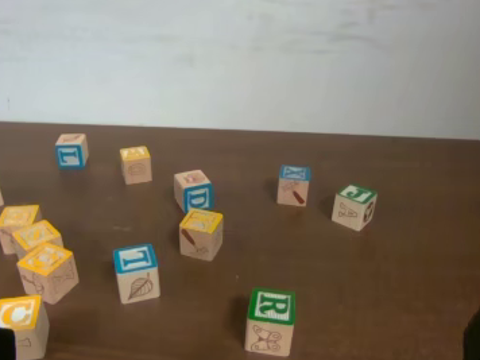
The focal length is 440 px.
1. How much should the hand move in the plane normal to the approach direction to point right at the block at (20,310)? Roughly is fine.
Left: 5 inches / down: 5 inches.
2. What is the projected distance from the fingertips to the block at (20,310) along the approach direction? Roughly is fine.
6 inches.
